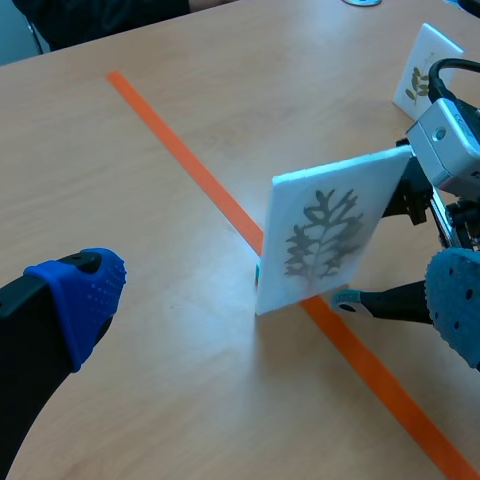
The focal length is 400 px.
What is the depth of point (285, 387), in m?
0.291
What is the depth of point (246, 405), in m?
0.283
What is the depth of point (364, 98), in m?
0.476
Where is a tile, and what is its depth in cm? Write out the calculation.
Pixel: (433, 47)
Edge pixels: (399, 106), (444, 37)
Apparent size = √((444 - 399)² + (106 - 37)²) = 82 px
True size ≈ 8.7 cm
Depth = focal length · true size / apparent size = 400 · 8.7 / 82 = 42.4 cm
